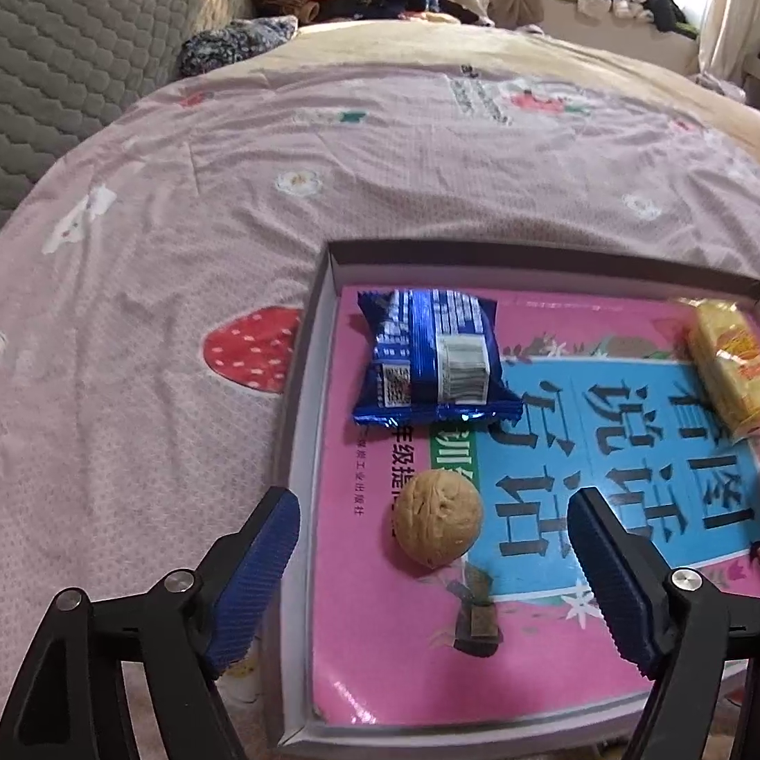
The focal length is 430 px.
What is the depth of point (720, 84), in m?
1.64
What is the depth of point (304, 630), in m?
0.13
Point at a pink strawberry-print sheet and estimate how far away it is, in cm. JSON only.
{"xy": [133, 321], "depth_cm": 20.7}
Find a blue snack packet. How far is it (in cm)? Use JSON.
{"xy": [431, 355], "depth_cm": 17.9}
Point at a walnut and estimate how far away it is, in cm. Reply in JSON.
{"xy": [438, 522], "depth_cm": 14.1}
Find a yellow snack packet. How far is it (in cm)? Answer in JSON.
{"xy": [732, 362], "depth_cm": 19.3}
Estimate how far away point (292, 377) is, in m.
0.16
